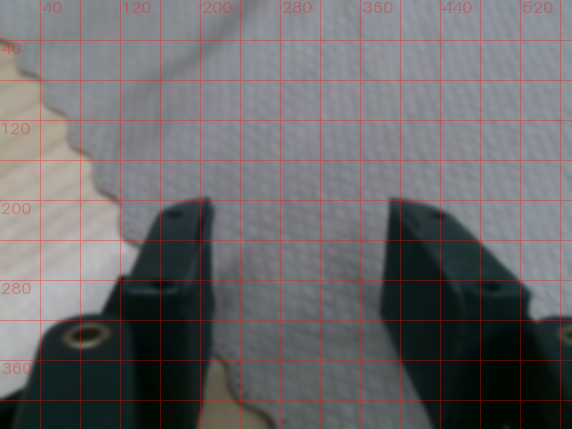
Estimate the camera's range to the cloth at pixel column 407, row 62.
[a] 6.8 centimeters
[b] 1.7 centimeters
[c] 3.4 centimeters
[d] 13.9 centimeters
[d]
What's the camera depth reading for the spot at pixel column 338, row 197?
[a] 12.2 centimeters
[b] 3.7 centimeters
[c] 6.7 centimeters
[a]
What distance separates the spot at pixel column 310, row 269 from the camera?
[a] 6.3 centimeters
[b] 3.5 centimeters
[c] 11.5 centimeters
[c]
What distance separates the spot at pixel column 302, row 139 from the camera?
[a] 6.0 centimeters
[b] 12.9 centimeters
[b]
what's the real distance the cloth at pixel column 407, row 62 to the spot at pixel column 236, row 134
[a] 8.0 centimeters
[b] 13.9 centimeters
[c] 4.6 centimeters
[c]
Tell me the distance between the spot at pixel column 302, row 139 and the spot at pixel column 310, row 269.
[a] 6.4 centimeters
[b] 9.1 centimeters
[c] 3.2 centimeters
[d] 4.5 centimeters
[c]
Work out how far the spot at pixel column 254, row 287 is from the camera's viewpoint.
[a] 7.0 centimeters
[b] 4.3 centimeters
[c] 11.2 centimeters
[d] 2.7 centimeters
[c]
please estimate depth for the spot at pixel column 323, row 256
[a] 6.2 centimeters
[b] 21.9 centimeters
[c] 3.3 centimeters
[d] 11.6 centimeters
[d]
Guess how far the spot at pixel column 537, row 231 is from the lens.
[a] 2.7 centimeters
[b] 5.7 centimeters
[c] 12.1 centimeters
[c]
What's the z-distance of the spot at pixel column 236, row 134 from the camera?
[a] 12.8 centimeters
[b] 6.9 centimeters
[a]
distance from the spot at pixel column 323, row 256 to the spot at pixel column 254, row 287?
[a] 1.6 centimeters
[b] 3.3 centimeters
[a]
